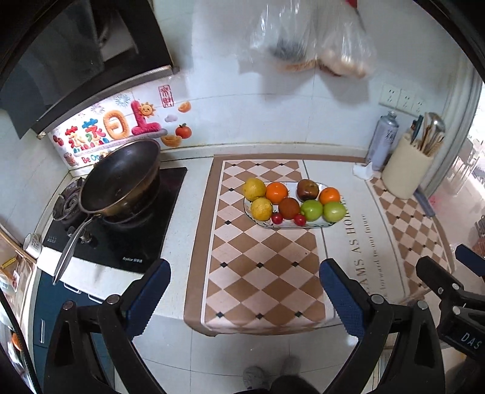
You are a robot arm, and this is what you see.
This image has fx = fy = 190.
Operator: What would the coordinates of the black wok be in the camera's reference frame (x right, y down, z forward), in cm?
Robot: (-43.6, -8.5, 53.7)
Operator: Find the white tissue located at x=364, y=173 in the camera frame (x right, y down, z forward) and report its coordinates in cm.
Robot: (44.4, -12.0, 57.3)
